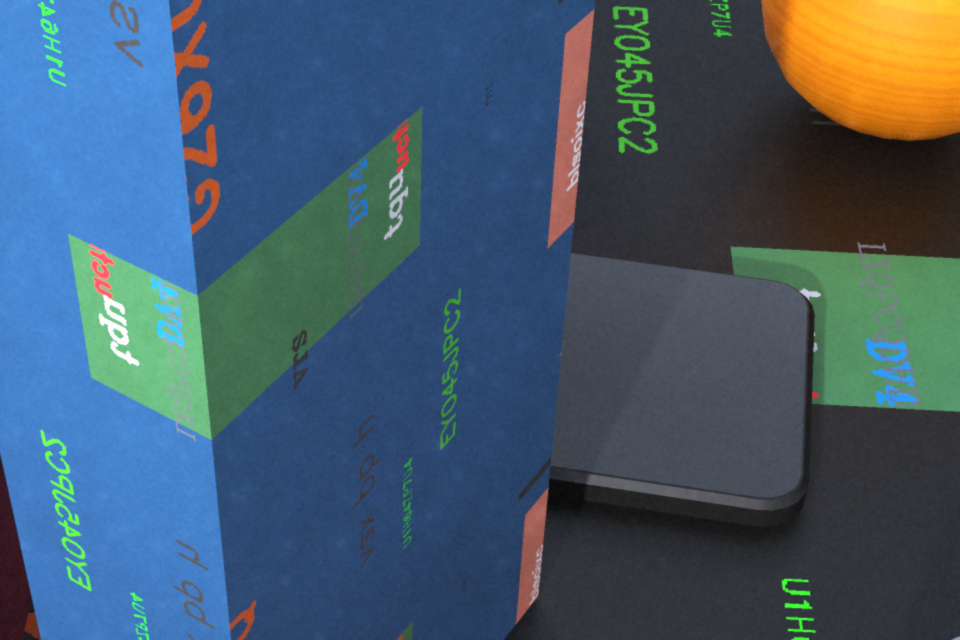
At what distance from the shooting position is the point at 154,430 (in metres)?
0.20

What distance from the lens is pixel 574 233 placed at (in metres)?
0.42

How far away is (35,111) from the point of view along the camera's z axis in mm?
180

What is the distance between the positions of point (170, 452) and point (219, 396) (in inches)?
0.54

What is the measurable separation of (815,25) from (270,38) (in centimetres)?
27.3

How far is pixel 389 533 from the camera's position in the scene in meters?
0.26

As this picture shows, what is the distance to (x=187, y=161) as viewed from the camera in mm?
171

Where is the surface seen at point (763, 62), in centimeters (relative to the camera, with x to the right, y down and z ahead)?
(8.1, -7.4, 48.4)

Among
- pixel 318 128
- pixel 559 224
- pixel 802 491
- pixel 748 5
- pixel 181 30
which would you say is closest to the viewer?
pixel 181 30

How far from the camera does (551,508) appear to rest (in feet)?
1.16

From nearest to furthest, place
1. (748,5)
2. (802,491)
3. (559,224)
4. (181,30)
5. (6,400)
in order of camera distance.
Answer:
(181,30)
(6,400)
(559,224)
(802,491)
(748,5)

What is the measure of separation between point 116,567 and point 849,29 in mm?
257

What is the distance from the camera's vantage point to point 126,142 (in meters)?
0.17

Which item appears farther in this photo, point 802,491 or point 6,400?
point 802,491

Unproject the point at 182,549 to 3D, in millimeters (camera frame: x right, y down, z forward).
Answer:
(-38, 29, 216)

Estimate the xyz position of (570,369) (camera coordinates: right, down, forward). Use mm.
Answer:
(20, 11, 373)

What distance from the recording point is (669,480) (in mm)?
350

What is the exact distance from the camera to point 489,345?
0.26 metres

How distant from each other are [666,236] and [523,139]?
0.19 metres

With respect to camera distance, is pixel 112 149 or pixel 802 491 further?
pixel 802 491

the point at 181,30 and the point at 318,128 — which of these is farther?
the point at 318,128

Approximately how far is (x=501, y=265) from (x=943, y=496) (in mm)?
151

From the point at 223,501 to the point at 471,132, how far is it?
0.06m
